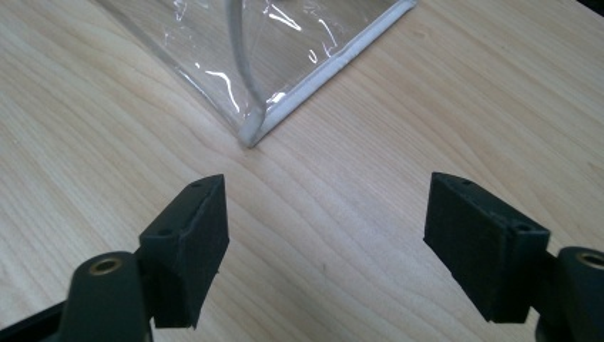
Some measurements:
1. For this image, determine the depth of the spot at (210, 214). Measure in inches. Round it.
Looks like 3 inches.
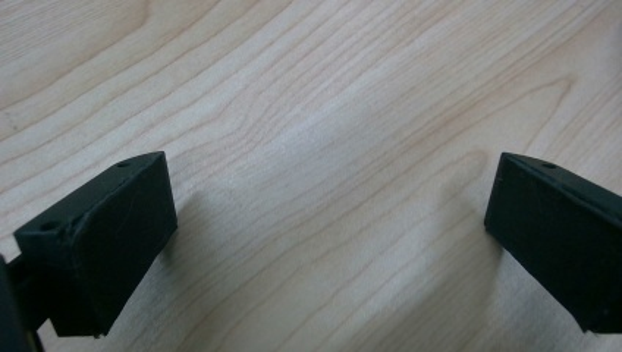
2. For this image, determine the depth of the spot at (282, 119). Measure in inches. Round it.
Looks like 4 inches.
